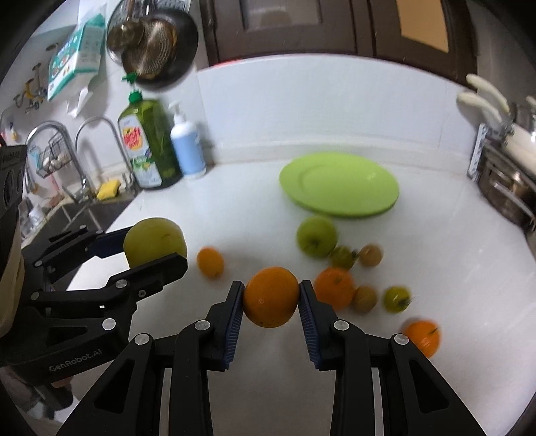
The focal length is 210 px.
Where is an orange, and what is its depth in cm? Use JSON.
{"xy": [271, 297], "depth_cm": 10.1}
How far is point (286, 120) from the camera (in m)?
0.419
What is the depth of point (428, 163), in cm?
39.4
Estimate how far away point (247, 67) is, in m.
0.341
